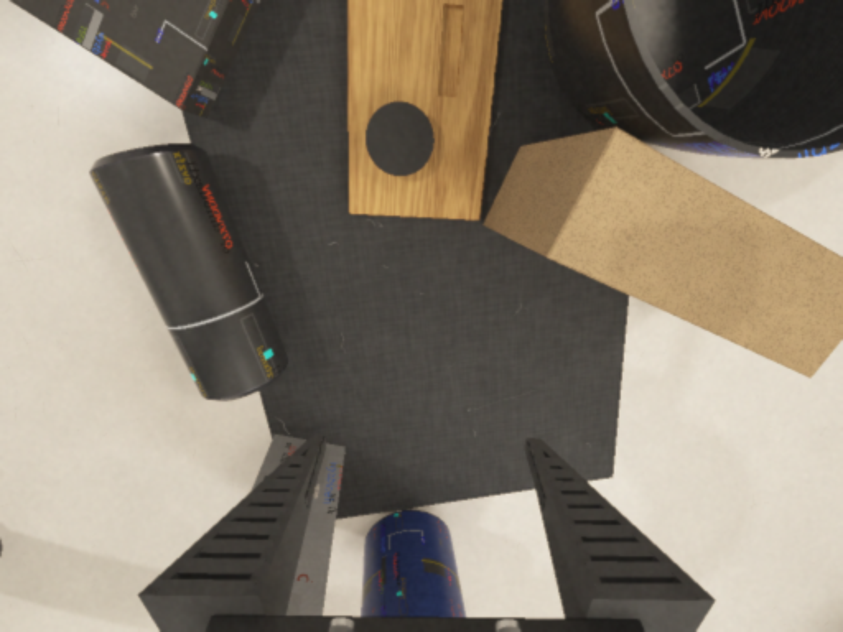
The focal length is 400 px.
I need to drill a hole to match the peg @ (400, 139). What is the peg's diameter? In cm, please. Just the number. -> 3.7
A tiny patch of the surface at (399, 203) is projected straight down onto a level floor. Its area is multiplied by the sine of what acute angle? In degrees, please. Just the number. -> 90
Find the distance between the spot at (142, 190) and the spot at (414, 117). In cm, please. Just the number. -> 13.6
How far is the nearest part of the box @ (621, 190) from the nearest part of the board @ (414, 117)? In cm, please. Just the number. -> 0.5
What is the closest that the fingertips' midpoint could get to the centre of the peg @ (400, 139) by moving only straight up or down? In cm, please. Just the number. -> 10.7
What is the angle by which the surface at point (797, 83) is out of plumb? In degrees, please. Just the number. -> 13
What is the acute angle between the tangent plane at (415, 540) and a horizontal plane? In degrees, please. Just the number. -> 90
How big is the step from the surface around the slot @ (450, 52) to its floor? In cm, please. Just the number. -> 0.5
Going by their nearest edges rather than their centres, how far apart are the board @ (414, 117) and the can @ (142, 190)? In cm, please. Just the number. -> 6.3
